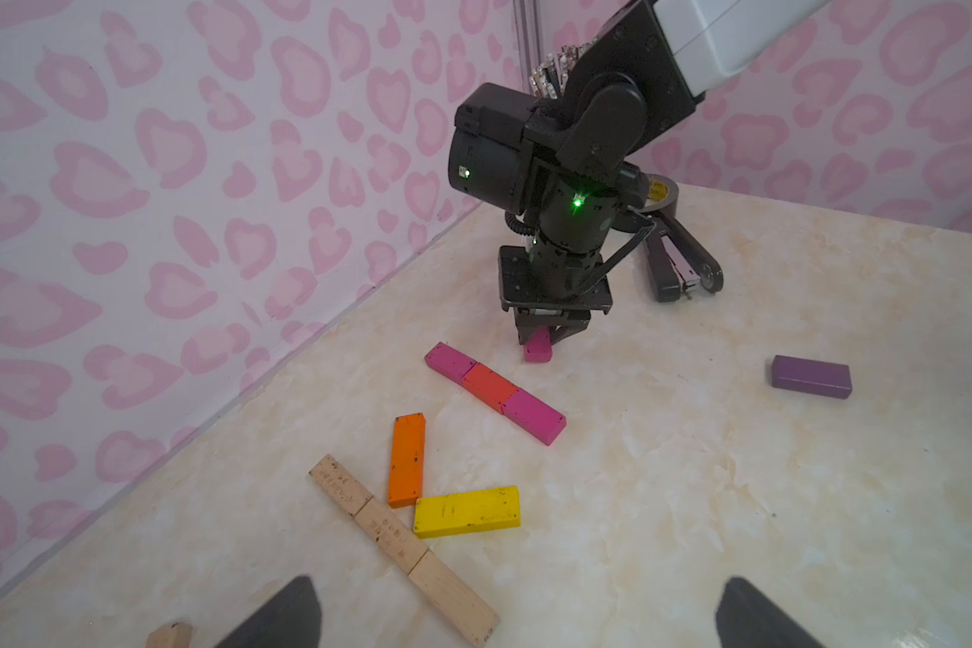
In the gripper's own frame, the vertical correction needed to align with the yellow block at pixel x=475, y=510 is 17.4 centimetres down.
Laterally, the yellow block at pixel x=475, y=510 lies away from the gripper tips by 3.6 centimetres left.
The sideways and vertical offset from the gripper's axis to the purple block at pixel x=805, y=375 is 26.4 centimetres right and 9.0 centimetres down.
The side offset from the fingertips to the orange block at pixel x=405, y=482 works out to 10.3 centimetres left.
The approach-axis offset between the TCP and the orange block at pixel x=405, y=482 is 23.0 centimetres.
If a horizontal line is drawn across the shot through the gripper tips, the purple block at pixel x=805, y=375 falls above it.
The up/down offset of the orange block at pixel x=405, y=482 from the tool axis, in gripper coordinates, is 17.4 centimetres down.
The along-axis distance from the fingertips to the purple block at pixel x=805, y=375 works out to 26.9 centimetres.
